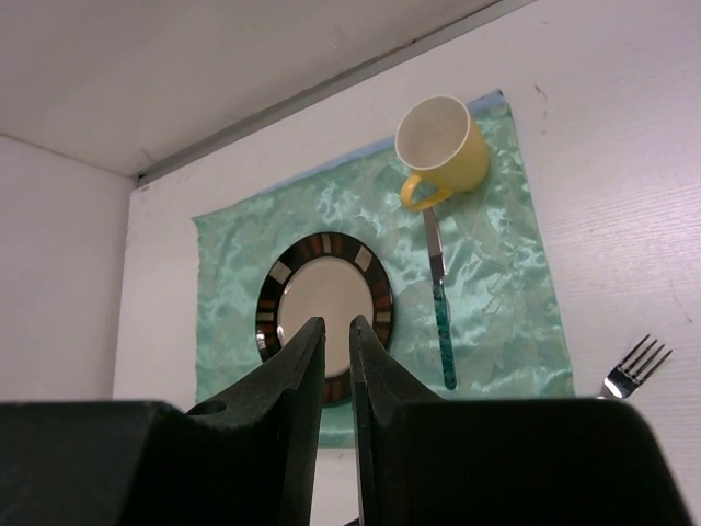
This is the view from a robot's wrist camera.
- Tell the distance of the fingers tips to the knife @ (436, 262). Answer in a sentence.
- The knife @ (436, 262) is located 0.372 m from the end effector's fingertips.
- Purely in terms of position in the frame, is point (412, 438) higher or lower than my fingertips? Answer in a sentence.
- In the frame, point (412, 438) appears lower than the fingertips.
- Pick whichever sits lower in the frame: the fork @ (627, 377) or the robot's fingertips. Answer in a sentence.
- The fork @ (627, 377) is lower in the frame.
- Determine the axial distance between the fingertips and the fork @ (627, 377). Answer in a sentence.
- The forward distance from the fingertips along the tool axis to the fork @ (627, 377) is 0.088 m.
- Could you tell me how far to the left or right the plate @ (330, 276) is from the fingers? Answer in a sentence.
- Centering the tool tip on the plate @ (330, 276) calls for a sideways translation of 0.023 m to the left.
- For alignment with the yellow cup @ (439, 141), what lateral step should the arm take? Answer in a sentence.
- Lining my fingers up with the yellow cup @ (439, 141) takes a sideways move of 0.101 m to the right.
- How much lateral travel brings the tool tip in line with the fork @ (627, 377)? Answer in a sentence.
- The lateral shift required before the jaws line up with the fork @ (627, 377) is 0.251 m to the right.
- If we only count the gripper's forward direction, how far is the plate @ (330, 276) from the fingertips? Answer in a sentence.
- Only counting the approach direction, the plate @ (330, 276) is forward of the fingertip plane by 0.282 m.
